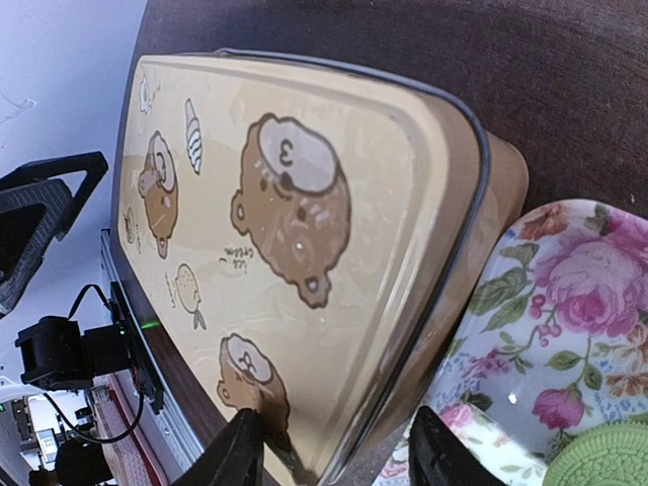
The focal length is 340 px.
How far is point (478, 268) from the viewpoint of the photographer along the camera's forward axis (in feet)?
0.243

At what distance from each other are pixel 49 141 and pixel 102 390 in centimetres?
52.7

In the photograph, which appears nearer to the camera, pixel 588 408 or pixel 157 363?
pixel 588 408

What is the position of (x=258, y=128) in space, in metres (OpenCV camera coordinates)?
(-0.015, -0.024, 0.071)

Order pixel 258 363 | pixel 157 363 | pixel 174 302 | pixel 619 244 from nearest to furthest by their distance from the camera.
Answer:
1. pixel 619 244
2. pixel 258 363
3. pixel 174 302
4. pixel 157 363

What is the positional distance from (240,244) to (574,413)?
105 millimetres

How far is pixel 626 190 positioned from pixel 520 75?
0.043 m

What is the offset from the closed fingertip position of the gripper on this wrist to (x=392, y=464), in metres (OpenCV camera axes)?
(0.020, 0.024, 0.010)

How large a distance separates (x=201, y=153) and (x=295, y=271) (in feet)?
0.165

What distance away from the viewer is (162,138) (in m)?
0.120

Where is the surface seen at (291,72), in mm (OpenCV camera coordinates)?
(-8, -34, 63)

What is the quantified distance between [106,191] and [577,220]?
56.9cm

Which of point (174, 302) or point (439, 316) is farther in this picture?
point (174, 302)

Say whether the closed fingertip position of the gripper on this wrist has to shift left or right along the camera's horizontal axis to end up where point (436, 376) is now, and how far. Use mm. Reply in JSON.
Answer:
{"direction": "right", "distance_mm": 28}

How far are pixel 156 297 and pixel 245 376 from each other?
0.256ft

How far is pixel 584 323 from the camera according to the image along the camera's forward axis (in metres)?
0.071

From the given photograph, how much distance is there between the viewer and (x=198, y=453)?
29.3 cm

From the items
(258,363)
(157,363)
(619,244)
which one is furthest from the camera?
(157,363)

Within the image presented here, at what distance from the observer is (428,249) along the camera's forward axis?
50 millimetres

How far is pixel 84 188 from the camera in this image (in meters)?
0.201

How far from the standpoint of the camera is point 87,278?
533 millimetres

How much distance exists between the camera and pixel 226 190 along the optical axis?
0.085 meters

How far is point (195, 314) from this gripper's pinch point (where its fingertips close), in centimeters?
5.9

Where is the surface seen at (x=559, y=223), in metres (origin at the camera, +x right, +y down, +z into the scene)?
(0.053, -0.004, 0.067)

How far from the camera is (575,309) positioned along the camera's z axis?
73 mm

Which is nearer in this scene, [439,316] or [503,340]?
[439,316]

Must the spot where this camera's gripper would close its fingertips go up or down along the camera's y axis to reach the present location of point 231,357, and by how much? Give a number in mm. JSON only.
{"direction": "up", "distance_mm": 20}
